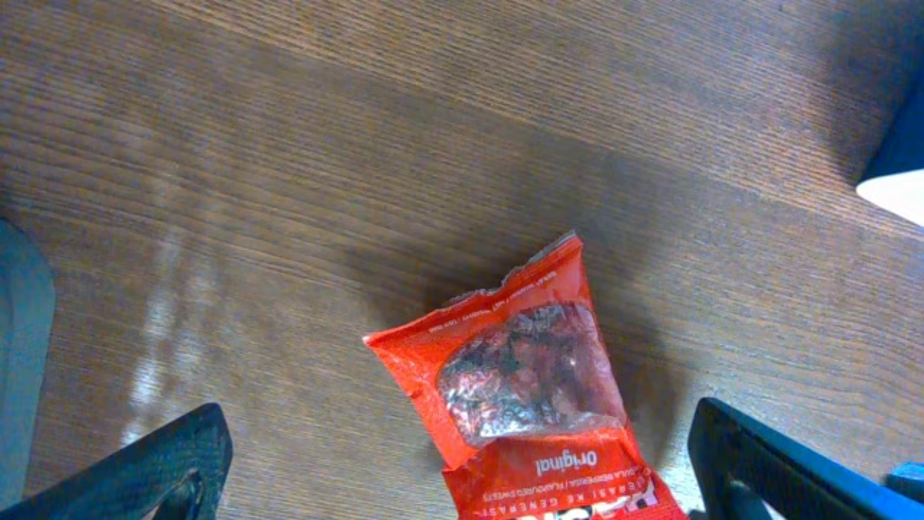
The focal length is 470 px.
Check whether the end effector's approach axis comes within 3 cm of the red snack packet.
No.
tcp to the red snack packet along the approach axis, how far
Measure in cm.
10.1
